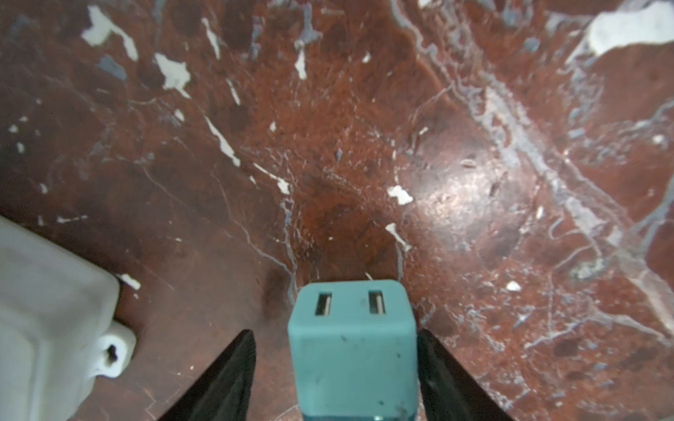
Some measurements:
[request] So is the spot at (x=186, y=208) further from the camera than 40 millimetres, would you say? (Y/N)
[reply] Y
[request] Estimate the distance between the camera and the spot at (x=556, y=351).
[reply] About 97 millimetres
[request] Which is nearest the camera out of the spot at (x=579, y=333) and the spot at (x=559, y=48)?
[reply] The spot at (x=559, y=48)
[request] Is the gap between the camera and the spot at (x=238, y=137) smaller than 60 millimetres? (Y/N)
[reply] N
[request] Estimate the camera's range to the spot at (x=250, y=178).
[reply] About 84 millimetres
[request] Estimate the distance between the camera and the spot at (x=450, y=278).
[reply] About 90 millimetres
